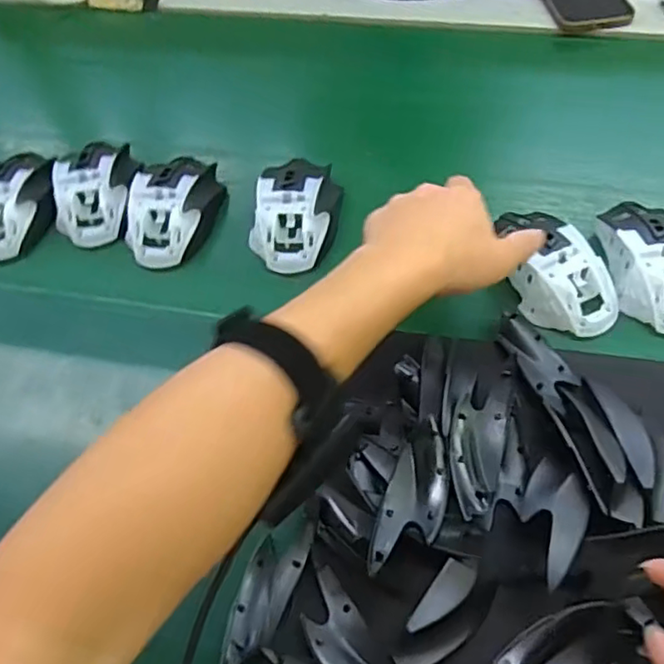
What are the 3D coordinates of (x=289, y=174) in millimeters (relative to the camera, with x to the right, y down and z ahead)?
(-35, -128, 499)

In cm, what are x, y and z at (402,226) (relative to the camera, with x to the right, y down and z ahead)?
(4.1, -6.1, 35.4)

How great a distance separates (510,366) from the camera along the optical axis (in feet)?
1.31

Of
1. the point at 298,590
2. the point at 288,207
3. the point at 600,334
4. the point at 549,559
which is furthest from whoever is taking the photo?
the point at 288,207

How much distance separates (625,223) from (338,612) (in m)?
0.34

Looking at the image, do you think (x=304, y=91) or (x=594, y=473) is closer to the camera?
(x=594, y=473)

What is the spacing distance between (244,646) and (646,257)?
0.36 meters

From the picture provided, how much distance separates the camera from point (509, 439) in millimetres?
383

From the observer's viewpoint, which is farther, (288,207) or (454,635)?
(288,207)

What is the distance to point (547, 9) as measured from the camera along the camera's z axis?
0.64 metres

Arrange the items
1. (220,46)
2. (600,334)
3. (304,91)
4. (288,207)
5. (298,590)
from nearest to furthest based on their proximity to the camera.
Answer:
(298,590) → (600,334) → (288,207) → (220,46) → (304,91)

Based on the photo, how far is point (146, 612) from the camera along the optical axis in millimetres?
230

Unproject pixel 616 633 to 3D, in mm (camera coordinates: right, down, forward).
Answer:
(149, 158, 320)

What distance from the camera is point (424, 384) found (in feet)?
1.28

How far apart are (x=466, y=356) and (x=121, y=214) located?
313 millimetres

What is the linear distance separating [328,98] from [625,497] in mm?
884

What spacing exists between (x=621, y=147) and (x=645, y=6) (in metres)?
0.26

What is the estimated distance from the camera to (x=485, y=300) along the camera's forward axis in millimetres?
472

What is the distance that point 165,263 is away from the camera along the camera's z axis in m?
0.50

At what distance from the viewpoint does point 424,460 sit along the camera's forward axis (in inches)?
14.29

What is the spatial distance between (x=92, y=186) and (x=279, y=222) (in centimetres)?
16.8

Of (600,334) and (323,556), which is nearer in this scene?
(323,556)

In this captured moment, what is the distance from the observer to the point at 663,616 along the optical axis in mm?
315
